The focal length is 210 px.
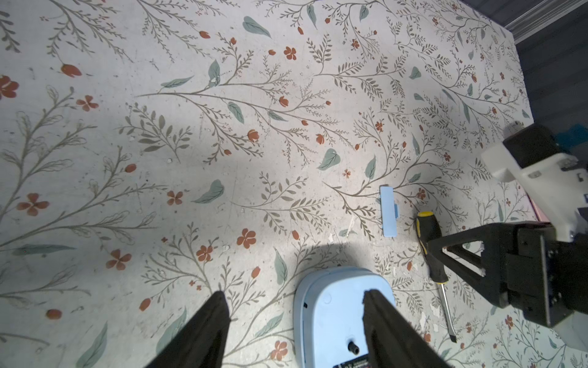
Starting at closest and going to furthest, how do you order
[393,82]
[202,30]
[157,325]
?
1. [157,325]
2. [202,30]
3. [393,82]

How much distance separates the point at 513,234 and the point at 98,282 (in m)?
0.322

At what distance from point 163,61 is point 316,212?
0.193 m

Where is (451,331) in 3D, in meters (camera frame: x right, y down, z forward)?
(0.196, 0.171, 0.255)

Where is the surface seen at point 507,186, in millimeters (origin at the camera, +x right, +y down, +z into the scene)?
(386, 5, 370)

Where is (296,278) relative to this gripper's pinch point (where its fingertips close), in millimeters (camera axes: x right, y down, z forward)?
(3, 33, 99)

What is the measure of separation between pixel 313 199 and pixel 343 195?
0.126 ft

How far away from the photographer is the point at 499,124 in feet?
1.307

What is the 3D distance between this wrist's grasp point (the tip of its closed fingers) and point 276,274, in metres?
0.098

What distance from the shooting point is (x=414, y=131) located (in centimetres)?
29.7

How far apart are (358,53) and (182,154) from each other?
0.255m

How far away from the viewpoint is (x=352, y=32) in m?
0.283

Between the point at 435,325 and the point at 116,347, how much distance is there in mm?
318

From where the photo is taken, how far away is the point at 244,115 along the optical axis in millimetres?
204

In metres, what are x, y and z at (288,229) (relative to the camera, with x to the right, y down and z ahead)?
(-0.004, 0.042, 0.200)

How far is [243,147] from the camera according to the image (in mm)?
197

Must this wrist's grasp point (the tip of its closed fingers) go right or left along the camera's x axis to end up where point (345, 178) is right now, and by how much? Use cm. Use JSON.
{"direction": "right", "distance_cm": 6.0}

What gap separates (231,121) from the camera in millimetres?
198

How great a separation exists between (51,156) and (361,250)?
273 mm

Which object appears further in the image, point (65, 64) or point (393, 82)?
point (393, 82)

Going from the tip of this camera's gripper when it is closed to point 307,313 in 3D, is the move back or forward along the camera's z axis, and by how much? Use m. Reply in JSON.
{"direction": "forward", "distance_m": 0.068}

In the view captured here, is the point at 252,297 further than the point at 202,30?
No

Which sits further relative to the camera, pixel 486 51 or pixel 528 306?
pixel 486 51

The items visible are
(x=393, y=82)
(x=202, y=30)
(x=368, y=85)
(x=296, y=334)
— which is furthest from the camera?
(x=393, y=82)

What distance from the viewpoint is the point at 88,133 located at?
0.506 ft

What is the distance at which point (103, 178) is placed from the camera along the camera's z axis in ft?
0.502

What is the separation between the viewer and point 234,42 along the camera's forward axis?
8.39 inches
